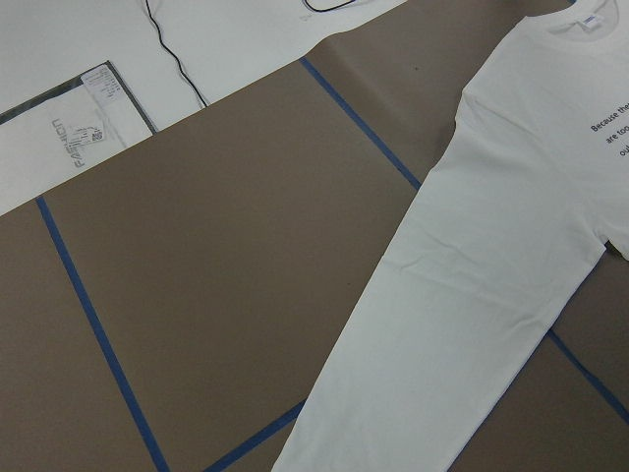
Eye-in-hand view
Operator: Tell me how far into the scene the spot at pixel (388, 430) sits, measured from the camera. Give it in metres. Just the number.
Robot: 0.45
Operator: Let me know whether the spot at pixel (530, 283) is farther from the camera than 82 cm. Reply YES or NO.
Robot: NO
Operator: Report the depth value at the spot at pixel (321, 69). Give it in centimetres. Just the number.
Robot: 65
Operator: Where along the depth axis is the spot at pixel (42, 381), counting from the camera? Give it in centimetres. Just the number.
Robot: 48
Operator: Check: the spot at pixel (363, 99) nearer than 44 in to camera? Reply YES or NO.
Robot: YES
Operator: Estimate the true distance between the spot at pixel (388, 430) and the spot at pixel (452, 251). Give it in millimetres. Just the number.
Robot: 207
